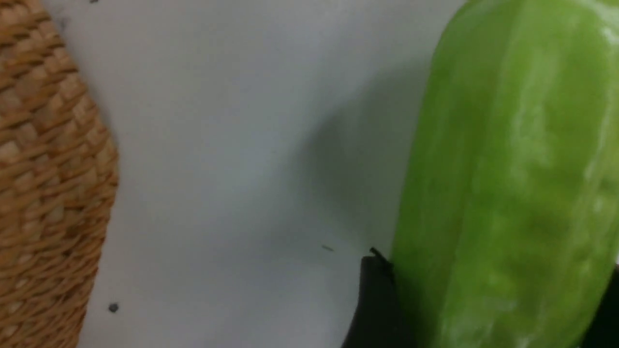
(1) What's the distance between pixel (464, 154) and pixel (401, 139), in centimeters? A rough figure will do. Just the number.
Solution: 4
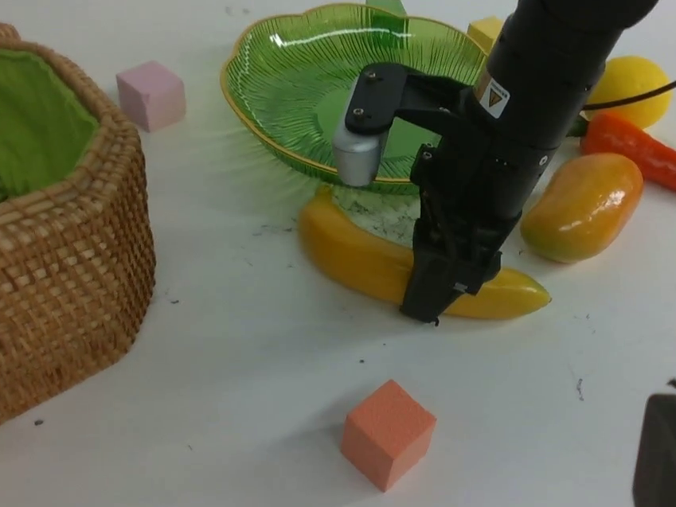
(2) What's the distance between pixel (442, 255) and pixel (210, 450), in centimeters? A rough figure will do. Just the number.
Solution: 17
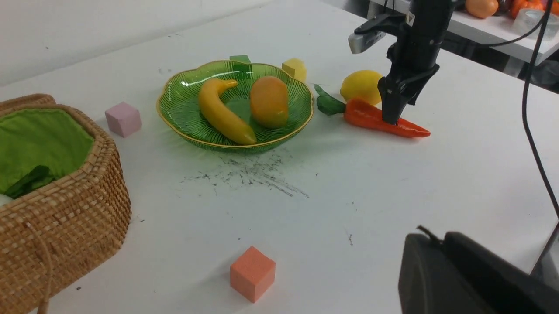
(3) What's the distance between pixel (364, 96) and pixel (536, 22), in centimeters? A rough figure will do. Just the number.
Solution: 71
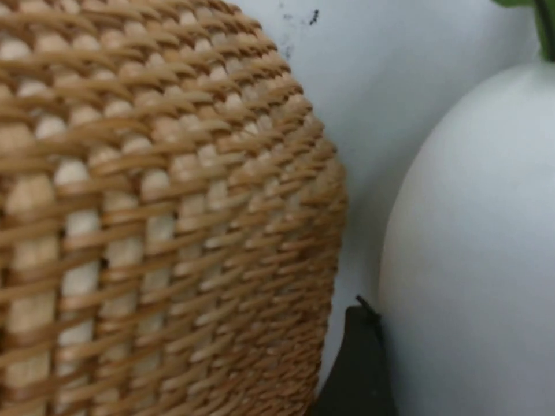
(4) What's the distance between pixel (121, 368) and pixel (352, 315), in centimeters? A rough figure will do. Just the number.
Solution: 5
